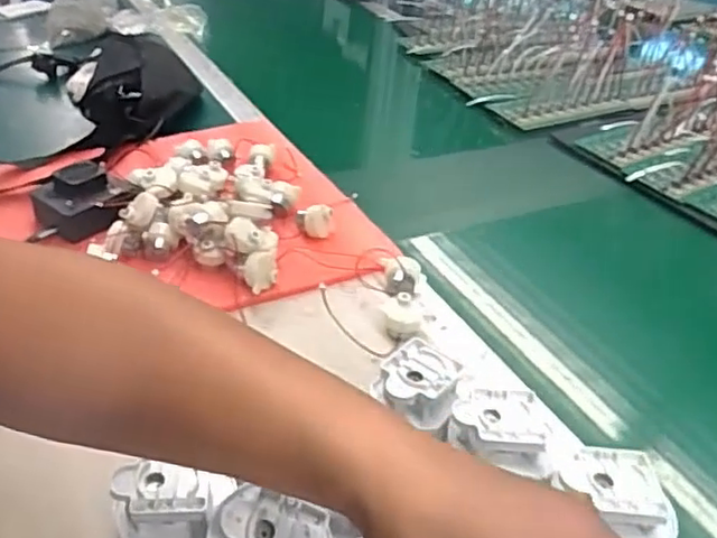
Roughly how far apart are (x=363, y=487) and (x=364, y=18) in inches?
51.50

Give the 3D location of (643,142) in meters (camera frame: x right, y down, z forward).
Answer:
(0.348, -0.156, 0.876)

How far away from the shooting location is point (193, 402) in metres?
0.29

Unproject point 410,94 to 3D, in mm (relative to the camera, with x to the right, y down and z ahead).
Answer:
(98, -335, 1331)

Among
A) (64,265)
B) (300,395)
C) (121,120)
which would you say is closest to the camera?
(300,395)

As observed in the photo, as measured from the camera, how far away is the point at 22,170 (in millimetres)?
712

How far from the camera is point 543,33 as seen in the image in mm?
1111

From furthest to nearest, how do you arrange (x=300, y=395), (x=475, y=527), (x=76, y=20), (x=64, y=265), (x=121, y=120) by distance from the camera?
1. (x=76, y=20)
2. (x=121, y=120)
3. (x=64, y=265)
4. (x=300, y=395)
5. (x=475, y=527)

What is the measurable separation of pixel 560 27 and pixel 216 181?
71.3 cm

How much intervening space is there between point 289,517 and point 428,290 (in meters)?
0.30

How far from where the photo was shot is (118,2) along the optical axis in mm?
1184

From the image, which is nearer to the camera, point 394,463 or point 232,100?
point 394,463

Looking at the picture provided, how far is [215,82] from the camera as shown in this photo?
102.5 centimetres

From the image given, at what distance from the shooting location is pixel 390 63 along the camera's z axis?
54.42 inches

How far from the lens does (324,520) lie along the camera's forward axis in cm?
39.2

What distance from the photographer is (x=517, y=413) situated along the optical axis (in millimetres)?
466

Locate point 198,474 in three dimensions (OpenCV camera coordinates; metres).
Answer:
(-0.090, 0.115, 0.399)

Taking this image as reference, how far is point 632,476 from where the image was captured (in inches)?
16.86

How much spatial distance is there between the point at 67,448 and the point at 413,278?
31.0 cm

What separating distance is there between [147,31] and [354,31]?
0.50 m

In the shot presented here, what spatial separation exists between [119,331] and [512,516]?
17.9 cm

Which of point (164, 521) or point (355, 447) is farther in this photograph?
point (164, 521)
